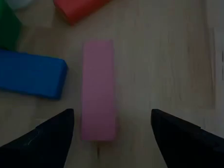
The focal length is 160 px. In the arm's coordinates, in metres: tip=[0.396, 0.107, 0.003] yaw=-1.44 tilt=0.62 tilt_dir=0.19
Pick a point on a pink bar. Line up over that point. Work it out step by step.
Pink bar: pixel (98, 90)
Going straight down, the gripper lands at: (113, 115)
Error right in the image ≈ -0.010 m
Error up in the image ≈ 0.017 m
Image right, in the arm's axes = (cos(yaw), sin(yaw)) = (cos(-1.44), sin(-1.44)) = (0.130, -0.991)
Image up, in the arm's axes = (-sin(yaw), cos(yaw)) = (0.991, 0.130)
Move = error right × image right + error up × image up = -0.010 × (0.130, -0.991) + 0.017 × (0.991, 0.130) = (0.016, 0.012) m
Target = tip + move = (0.396, 0.107) + (0.016, 0.012) = (0.412, 0.119) m
Distance to move = √(0.016² + 0.012²) = 0.02000 m
Lined up before the move (within 0.02 m)? 0.02000 ≥ 0.02, so no
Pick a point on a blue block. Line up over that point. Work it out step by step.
Blue block: pixel (22, 72)
Going straight down, the gripper lands at: (113, 115)
Error right in the image ≈ -0.066 m
Error up in the image ≈ 0.030 m
Image right, in the arm's axes = (cos(yaw), sin(yaw)) = (cos(-1.44), sin(-1.44)) = (0.130, -0.991)
Image up, in the arm's axes = (-sin(yaw), cos(yaw)) = (0.991, 0.130)
Move = error right × image right + error up × image up = -0.066 × (0.130, -0.991) + 0.030 × (0.991, 0.130) = (0.021, 0.069) m
Target = tip + move = (0.396, 0.107) + (0.021, 0.069) = (0.417, 0.176) m
Distance to move = √(0.021² + 0.069²) = 0.072 m
Lined up before the move (within 0.02 m)? 0.072 ≥ 0.02, so no
